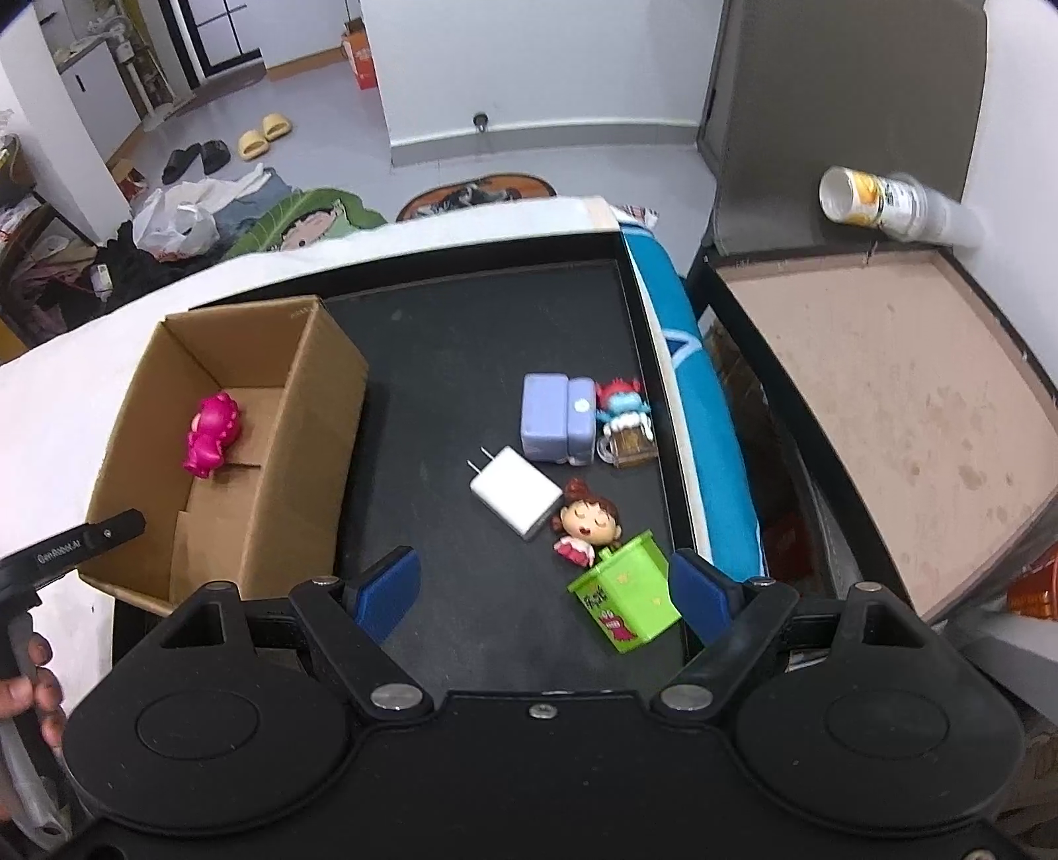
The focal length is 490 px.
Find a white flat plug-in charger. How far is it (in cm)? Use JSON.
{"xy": [516, 491], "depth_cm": 30.2}
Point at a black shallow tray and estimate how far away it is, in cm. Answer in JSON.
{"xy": [477, 344], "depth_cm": 37.3}
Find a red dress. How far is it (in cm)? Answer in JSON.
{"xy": [574, 552], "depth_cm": 28.5}
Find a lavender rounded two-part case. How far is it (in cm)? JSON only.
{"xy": [556, 427], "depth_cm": 29.4}
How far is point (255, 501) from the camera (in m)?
0.213
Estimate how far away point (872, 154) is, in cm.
42.0
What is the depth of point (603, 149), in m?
1.280
